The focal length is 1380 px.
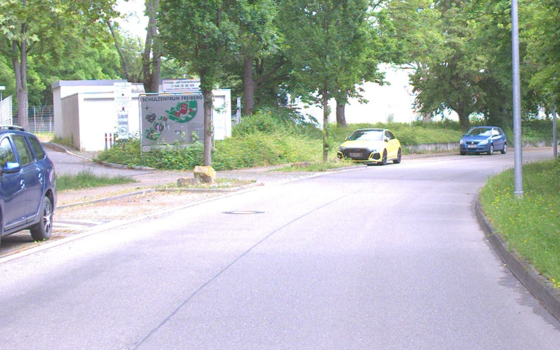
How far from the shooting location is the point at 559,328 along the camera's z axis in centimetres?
1103

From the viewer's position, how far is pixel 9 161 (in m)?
16.6

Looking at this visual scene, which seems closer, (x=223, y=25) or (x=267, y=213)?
(x=267, y=213)

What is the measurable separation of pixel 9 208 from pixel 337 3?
3336 centimetres

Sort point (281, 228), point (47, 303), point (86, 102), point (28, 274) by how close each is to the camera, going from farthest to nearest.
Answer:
point (86, 102)
point (281, 228)
point (28, 274)
point (47, 303)

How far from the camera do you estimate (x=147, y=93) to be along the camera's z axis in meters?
60.0

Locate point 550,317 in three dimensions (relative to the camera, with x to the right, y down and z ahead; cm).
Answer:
(229, 120, 1166)

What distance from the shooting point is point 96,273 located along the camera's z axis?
48.5ft

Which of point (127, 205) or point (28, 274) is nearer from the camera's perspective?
point (28, 274)

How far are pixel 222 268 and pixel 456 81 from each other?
63840 mm

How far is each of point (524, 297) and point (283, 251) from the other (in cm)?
502

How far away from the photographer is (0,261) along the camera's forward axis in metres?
15.8

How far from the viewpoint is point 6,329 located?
10763mm

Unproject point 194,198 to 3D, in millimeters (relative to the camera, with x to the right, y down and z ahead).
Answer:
(-1848, 493, 29791)

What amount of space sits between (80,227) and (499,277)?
27.3 feet

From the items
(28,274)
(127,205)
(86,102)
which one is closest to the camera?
(28,274)

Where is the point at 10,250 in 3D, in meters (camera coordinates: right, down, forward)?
(-3.20, 0.89, 16.45)

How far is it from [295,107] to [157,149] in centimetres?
2063

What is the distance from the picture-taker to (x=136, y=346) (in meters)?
9.96

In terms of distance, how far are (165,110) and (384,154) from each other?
924 cm

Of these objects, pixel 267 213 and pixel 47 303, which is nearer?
pixel 47 303

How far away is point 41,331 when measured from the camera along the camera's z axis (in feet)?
35.4

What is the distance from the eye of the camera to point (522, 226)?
17.0 m
